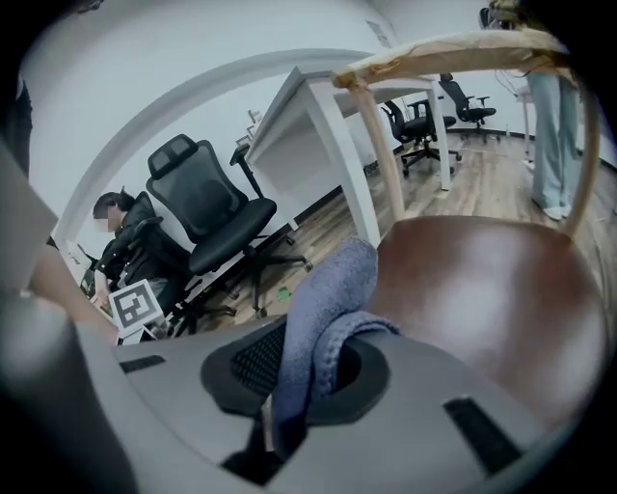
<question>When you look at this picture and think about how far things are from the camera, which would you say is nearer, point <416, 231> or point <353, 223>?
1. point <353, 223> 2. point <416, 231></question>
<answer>2</answer>
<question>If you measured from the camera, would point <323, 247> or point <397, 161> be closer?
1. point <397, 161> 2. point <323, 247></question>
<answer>2</answer>
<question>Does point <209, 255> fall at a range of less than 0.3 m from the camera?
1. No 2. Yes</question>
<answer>1</answer>
